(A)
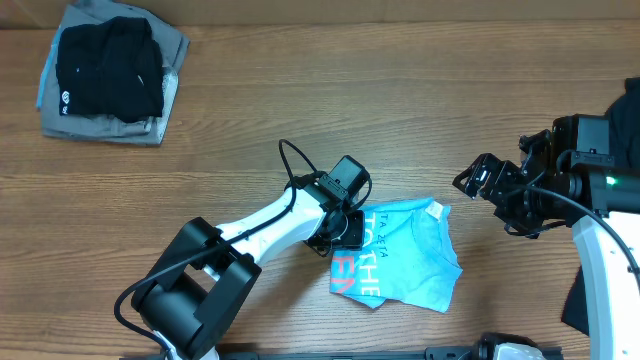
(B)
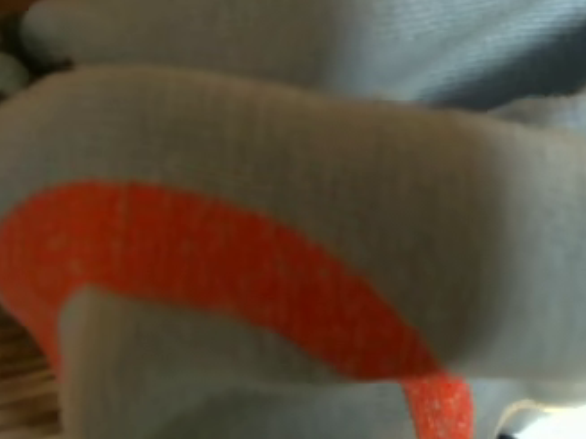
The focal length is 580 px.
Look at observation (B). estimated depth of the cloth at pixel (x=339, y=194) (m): 0.054
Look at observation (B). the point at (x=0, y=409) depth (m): 0.087
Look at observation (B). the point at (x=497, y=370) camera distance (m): 0.058
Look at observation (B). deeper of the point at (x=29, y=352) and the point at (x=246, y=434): point at (x=29, y=352)
